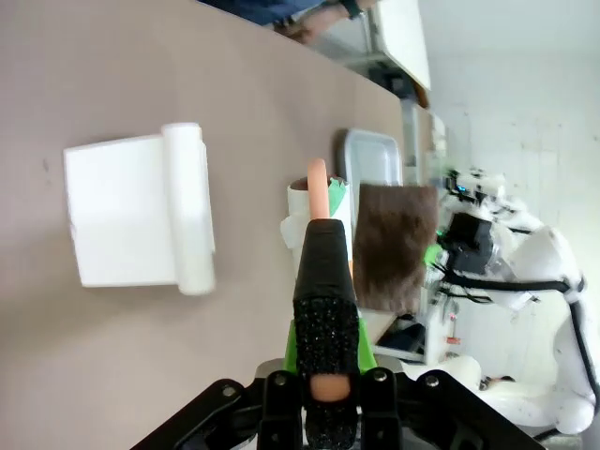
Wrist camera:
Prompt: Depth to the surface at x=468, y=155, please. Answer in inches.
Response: about 124.3 inches

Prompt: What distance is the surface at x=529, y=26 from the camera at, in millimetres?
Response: about 2150 millimetres

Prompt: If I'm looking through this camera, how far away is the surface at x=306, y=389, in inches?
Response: about 3.9 inches

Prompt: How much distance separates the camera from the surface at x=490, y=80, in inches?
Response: about 112.6 inches

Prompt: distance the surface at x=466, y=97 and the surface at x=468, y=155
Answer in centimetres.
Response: about 60.2 centimetres

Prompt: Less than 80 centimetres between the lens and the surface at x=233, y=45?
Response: yes

